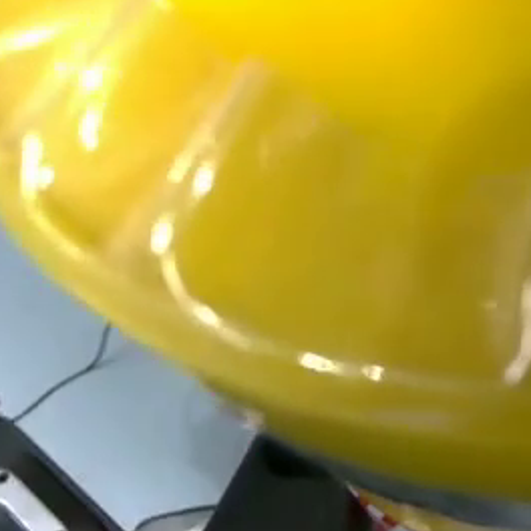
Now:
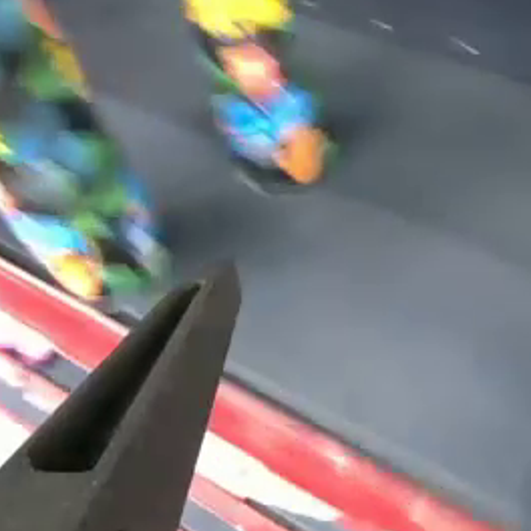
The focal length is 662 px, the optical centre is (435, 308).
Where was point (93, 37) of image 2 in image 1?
out of view
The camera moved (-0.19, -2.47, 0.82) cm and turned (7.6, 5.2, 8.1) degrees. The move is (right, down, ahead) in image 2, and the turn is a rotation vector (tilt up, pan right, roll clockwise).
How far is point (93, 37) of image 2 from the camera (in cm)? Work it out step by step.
In image 1: out of view, so can't triangulate
Depth by eye ≈ 53.3 cm
